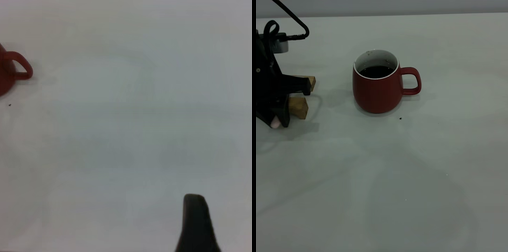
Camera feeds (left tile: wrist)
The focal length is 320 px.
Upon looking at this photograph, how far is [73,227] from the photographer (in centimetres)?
46.9

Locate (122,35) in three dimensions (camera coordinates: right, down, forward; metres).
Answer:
(-0.008, -0.186, 0.661)

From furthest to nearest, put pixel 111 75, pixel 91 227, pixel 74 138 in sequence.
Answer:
pixel 111 75, pixel 74 138, pixel 91 227

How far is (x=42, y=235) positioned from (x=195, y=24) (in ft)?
1.638

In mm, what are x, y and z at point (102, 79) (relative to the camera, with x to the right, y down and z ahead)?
(-45, -88, 605)

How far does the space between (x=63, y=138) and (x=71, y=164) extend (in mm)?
50

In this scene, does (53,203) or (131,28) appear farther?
(131,28)

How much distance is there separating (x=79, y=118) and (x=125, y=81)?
113 millimetres

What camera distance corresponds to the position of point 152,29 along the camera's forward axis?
0.668m

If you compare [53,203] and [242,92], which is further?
[242,92]

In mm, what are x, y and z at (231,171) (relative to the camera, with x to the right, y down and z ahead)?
(169, 73, 504)

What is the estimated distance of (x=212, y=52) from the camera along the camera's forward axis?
631 millimetres

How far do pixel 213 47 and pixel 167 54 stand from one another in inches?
3.70

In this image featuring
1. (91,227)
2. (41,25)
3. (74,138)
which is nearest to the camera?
(91,227)

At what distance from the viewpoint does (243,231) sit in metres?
0.457

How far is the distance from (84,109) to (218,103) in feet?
0.787

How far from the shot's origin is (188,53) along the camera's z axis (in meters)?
0.632

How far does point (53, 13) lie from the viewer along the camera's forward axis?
69.7 cm

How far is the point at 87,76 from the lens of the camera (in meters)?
0.609

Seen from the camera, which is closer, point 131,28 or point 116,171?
point 116,171

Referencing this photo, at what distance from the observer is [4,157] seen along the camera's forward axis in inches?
20.92

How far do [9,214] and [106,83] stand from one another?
27.8cm

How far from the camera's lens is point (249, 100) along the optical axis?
0.572 meters
